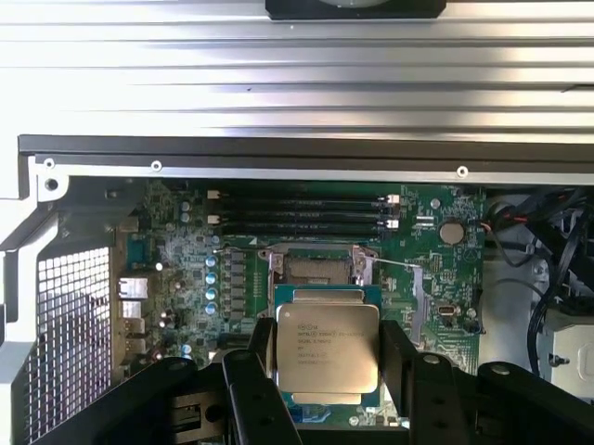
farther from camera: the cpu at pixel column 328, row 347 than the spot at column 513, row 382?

Yes

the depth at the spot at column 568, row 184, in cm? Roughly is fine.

~17 cm

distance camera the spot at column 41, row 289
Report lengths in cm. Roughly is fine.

~19 cm

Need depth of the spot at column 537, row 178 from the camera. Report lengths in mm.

~165 mm

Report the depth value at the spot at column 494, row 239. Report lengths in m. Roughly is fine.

~0.32 m

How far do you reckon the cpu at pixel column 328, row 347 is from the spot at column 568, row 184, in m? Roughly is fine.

~0.13 m

